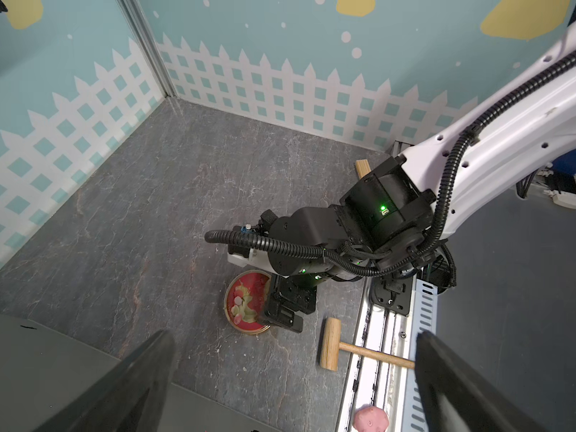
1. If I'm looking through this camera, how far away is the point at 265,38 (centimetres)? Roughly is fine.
About 56 centimetres from the camera.
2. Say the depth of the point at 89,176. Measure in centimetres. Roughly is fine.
It's roughly 66 centimetres from the lens.
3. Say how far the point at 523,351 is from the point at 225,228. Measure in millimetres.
Estimated: 579 millimetres.
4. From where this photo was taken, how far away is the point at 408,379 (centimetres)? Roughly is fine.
39 centimetres, roughly.
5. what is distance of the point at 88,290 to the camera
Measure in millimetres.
Looks like 483 millimetres.
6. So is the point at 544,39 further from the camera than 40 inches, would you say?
no
